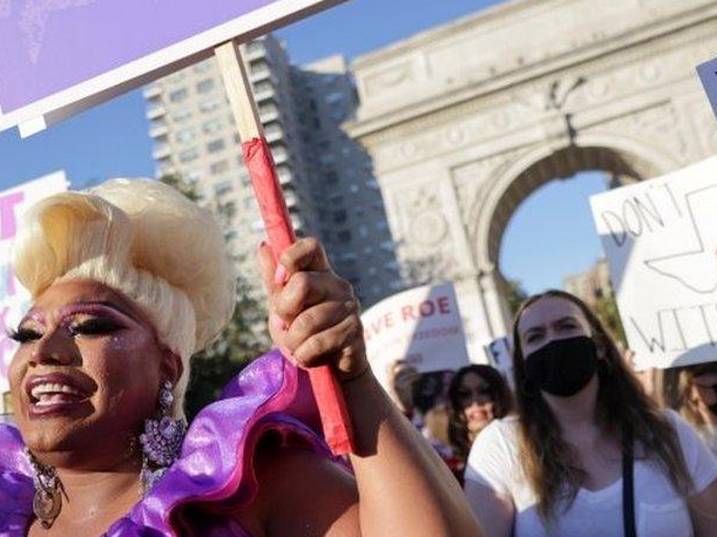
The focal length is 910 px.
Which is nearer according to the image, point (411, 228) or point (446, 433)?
point (446, 433)

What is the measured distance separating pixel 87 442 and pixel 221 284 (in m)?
0.46

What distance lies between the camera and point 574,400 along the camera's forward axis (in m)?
2.57

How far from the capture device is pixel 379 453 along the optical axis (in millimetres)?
1020

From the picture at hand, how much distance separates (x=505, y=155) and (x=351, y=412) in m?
22.2

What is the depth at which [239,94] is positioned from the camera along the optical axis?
1173 mm

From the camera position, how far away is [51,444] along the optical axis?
1402 mm

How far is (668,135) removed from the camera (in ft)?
70.1

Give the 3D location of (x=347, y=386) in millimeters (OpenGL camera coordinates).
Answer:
(-12, -134, -1031)

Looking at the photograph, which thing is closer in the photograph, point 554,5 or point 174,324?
point 174,324

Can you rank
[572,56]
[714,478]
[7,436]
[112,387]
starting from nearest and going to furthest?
[112,387], [7,436], [714,478], [572,56]

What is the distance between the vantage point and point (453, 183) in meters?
22.8

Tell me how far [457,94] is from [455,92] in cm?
7

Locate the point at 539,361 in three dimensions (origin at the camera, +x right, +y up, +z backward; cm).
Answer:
(51, -27, -260)

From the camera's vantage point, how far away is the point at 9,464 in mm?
1751

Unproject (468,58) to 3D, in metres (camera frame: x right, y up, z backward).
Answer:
(2.72, 5.22, -22.77)

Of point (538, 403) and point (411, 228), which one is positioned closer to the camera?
point (538, 403)

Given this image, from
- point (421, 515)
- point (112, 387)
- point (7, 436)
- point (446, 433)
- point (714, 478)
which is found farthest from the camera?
point (446, 433)

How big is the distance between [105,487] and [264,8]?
816mm

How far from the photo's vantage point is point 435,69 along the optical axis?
22.9 meters

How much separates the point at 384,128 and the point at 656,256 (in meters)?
19.5

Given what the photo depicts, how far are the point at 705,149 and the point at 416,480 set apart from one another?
21.5m

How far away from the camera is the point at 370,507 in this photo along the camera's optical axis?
3.47 ft
